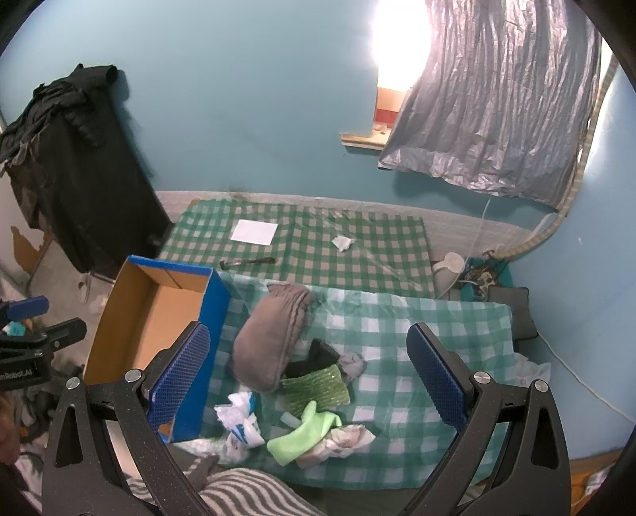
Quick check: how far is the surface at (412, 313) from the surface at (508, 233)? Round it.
105 centimetres.
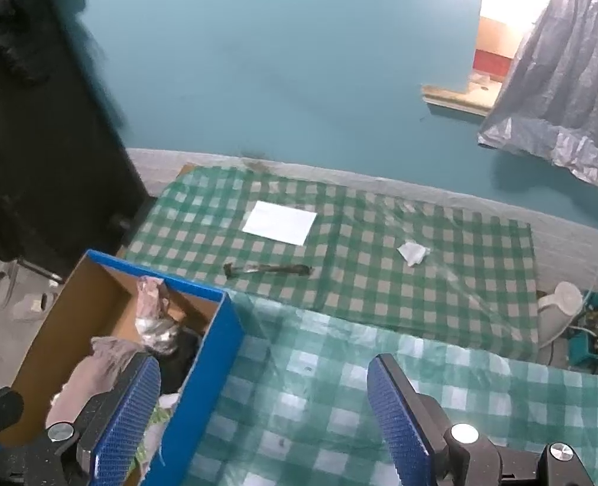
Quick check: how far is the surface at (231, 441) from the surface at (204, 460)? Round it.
4 centimetres.
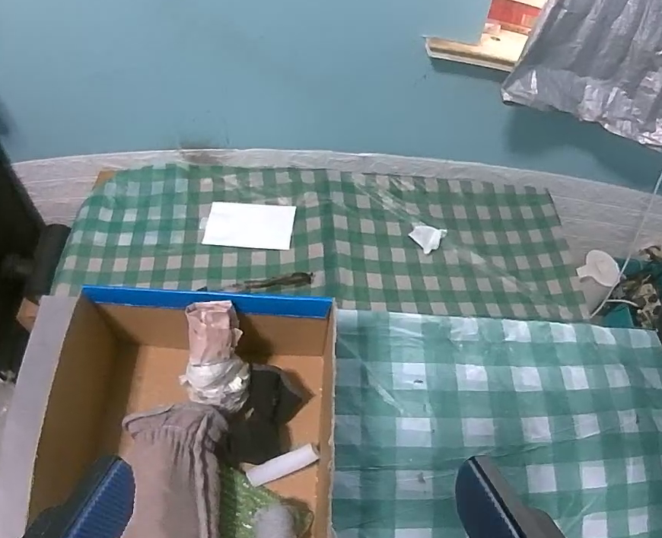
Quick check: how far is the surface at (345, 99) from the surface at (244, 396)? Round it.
73 centimetres.
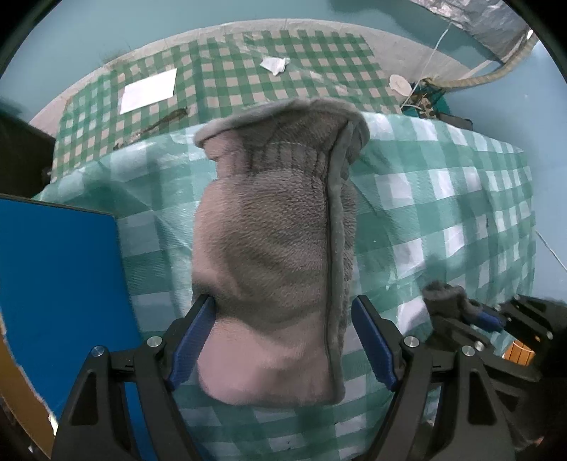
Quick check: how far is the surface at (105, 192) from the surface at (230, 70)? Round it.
54 centimetres.
